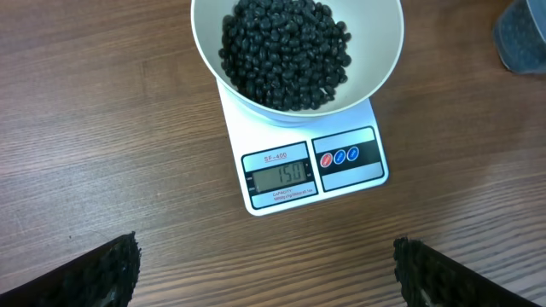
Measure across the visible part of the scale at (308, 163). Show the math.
True span: about 15.0 cm
Opposite edges: (233, 150), (374, 119)
Apparent span = sqrt((374 - 233)^2 + (150 - 119)^2) = 144 px
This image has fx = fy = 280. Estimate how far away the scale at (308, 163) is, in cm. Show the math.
Depth = focal length * true span / apparent span = 280 * 15.0 / 144 = 29.2 cm
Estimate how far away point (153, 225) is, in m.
0.277
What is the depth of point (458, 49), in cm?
33.8
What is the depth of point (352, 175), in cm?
28.3
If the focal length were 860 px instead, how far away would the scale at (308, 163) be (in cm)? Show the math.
Depth = focal length * true span / apparent span = 860 * 15.0 / 144 = 89.6 cm
